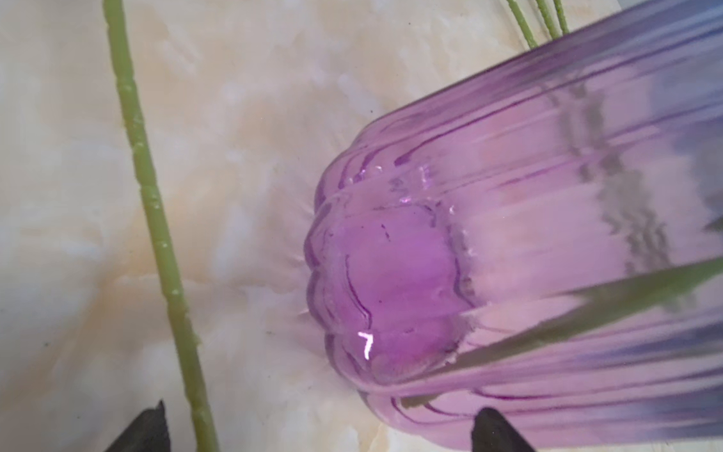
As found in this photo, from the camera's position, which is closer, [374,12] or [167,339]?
[167,339]

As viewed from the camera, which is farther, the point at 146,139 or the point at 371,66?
the point at 371,66

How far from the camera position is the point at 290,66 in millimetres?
166

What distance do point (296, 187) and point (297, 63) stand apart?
5.0 centimetres

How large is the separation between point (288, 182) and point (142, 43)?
64 millimetres

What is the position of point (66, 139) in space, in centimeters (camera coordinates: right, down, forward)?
(-8.2, -2.2, 11.0)

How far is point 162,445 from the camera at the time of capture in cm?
9.4

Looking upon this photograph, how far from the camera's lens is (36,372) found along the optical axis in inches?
3.83

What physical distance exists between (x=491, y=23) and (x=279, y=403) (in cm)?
24.8

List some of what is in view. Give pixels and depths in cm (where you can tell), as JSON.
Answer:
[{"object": "blue-to-purple glass vase", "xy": [578, 250]}, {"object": "green stem", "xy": [146, 189], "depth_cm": 12.1}]

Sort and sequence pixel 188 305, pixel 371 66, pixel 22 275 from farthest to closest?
1. pixel 371 66
2. pixel 188 305
3. pixel 22 275

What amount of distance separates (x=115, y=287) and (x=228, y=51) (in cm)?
8.6

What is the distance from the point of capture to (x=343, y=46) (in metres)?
0.186

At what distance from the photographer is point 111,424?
105 mm

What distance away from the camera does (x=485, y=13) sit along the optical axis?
0.275 meters

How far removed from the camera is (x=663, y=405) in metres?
0.100

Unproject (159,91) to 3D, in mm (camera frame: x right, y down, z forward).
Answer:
(-65, -41, 130)

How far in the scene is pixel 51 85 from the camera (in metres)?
0.110
